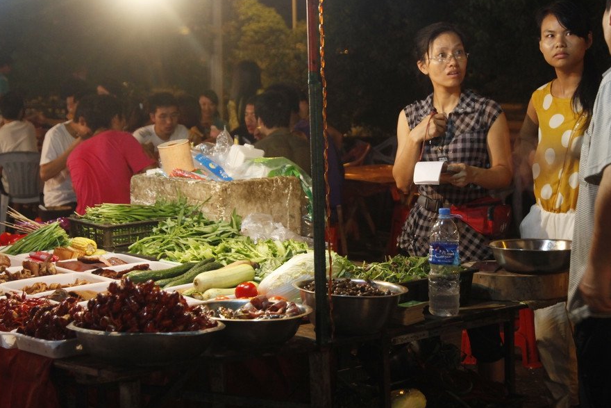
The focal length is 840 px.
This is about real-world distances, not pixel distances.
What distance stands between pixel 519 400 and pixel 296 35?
92.0ft

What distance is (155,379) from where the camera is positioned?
4.16 metres

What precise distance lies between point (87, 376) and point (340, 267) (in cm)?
134

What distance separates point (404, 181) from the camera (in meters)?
4.72

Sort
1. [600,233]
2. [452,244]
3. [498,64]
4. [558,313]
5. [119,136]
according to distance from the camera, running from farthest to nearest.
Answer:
[498,64]
[119,136]
[558,313]
[452,244]
[600,233]

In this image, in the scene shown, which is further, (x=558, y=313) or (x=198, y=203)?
(x=198, y=203)

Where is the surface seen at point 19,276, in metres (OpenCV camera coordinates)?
(-1.57, 0.40, 4.62)

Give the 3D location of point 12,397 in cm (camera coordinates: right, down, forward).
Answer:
(-114, 76, 328)

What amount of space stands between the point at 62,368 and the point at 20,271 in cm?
159

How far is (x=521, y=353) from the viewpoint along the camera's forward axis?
6.36 meters

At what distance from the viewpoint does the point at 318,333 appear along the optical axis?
10.6ft

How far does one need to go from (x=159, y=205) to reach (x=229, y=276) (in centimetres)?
155

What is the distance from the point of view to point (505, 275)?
3.92 metres

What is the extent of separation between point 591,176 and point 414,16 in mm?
12473

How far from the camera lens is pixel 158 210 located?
5.50 metres

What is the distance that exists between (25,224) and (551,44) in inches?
145

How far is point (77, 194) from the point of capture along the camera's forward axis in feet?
21.4

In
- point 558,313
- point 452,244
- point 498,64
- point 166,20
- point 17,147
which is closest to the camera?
point 452,244

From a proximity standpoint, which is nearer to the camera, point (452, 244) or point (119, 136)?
point (452, 244)

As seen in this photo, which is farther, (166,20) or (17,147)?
(166,20)

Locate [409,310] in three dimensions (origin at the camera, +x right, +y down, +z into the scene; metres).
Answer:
(0.43, 0.44, 3.49)

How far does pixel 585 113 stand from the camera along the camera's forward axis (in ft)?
14.4

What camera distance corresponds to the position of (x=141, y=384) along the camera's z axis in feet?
12.6
